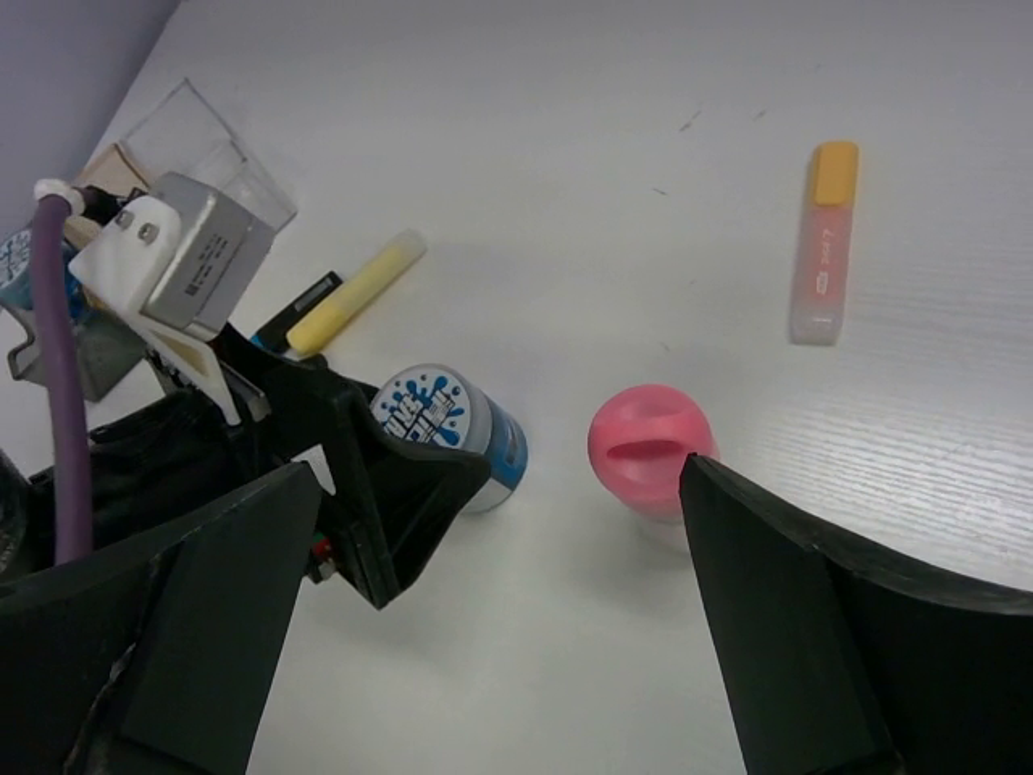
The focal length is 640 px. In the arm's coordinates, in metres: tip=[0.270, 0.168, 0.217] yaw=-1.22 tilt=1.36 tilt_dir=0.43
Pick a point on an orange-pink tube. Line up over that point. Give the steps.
Orange-pink tube: pixel (827, 242)
Going straight down, the gripper lands at: (658, 596)
Error right in the image ≈ 0.110 m
Error up in the image ≈ 0.165 m
Image right, in the arm's axes = (cos(yaw), sin(yaw)) = (cos(-1.22), sin(-1.22)) = (0.344, -0.939)
Image up, in the arm's axes = (-sin(yaw), cos(yaw)) = (0.939, 0.344)
Move = error right · image right + error up · image up = 0.110 · (0.344, -0.939) + 0.165 · (0.939, 0.344) = (0.193, -0.047) m
Goal = tip + move = (0.270, 0.168) + (0.193, -0.047) = (0.463, 0.121) m
Length of the move = √(0.193² + (-0.047)²) = 0.199 m
Lined up before the move (within 0.02 m)? 0.199 ≥ 0.02, so no
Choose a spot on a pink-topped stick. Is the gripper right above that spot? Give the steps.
Pink-topped stick: pixel (649, 443)
Going straight down, the gripper lands at: (658, 596)
Error right in the image ≈ 0.025 m
Error up in the image ≈ 0.027 m
Image right, in the arm's axes = (cos(yaw), sin(yaw)) = (cos(-1.22), sin(-1.22)) = (0.344, -0.939)
Image up, in the arm's axes = (-sin(yaw), cos(yaw)) = (0.939, 0.344)
Move = error right · image right + error up · image up = 0.025 · (0.344, -0.939) + 0.027 · (0.939, 0.344) = (0.034, -0.014) m
Goal = tip + move = (0.270, 0.168) + (0.034, -0.014) = (0.304, 0.154) m
Length of the move = √(0.034² + (-0.014)²) = 0.037 m
Lined up (within 0.02 m)? 0.037 ≥ 0.02, so no
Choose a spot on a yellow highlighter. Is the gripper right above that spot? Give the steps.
Yellow highlighter: pixel (359, 291)
Going straight down, the gripper lands at: (658, 596)
Error right in the image ≈ -0.180 m
Error up in the image ≈ 0.213 m
Image right, in the arm's axes = (cos(yaw), sin(yaw)) = (cos(-1.22), sin(-1.22)) = (0.344, -0.939)
Image up, in the arm's axes = (-sin(yaw), cos(yaw)) = (0.939, 0.344)
Move = error right · image right + error up · image up = -0.180 · (0.344, -0.939) + 0.213 · (0.939, 0.344) = (0.138, 0.242) m
Goal = tip + move = (0.270, 0.168) + (0.138, 0.242) = (0.408, 0.410) m
Length of the move = √(0.138² + 0.242²) = 0.279 m
Lined up (within 0.02 m)? 0.279 ≥ 0.02, so no
